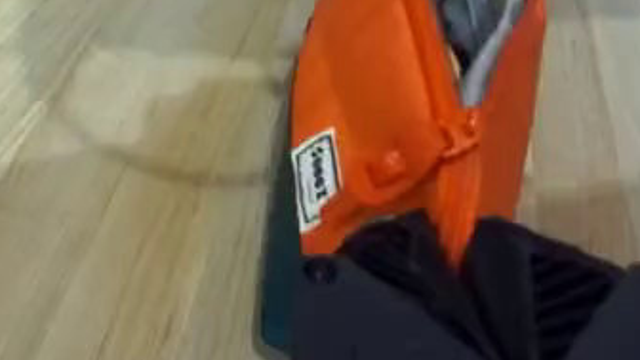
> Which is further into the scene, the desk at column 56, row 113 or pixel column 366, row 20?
The desk at column 56, row 113
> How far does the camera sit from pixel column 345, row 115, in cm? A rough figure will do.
22 cm
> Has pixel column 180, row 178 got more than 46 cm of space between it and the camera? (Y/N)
N
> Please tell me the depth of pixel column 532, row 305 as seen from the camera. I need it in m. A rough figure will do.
0.16 m
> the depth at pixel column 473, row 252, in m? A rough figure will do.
0.19 m
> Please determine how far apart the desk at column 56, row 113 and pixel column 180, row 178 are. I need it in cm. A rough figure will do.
7 cm
